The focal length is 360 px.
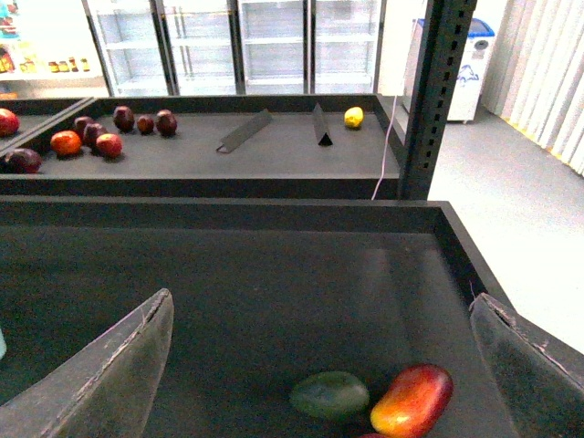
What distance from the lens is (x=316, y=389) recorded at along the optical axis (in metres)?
0.449

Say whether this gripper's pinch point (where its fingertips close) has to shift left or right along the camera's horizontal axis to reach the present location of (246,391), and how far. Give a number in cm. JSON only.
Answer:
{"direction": "left", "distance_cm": 7.0}

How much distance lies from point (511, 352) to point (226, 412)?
46.5 centimetres

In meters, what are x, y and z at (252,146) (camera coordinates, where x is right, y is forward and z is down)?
(-0.133, 1.210, -0.256)

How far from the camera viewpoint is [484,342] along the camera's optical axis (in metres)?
0.094

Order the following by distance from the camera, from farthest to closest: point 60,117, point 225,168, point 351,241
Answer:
point 60,117
point 225,168
point 351,241

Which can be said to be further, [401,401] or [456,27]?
[456,27]

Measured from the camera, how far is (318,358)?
0.539 m

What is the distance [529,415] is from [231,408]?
0.466 meters

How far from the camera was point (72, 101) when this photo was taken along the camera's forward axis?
1.529m

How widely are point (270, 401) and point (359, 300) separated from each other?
0.785 ft

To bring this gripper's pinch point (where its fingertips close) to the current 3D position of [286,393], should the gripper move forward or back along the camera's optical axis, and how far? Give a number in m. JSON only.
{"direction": "forward", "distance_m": 0.391}

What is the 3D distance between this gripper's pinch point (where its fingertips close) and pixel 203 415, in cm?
45.0

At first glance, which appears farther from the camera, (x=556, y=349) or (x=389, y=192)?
(x=389, y=192)

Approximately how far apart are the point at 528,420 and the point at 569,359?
0.72 inches

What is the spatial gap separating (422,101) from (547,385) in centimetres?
70.4

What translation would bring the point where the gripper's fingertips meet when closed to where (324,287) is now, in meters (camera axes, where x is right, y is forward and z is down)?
(0.051, 0.566, 0.096)

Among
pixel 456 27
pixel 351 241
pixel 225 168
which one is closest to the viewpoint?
pixel 456 27

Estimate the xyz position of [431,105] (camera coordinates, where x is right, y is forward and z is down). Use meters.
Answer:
(0.260, 0.677, -0.221)

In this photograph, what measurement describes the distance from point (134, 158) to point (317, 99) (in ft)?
2.441

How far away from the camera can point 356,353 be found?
0.544 m

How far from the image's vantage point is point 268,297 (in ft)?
2.123

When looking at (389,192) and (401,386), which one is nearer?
(401,386)

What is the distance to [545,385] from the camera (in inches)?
2.91

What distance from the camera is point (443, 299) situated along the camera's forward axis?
2.100ft

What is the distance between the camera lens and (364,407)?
0.468m

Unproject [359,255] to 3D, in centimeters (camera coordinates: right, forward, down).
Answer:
(13.8, 74.3, 6.7)
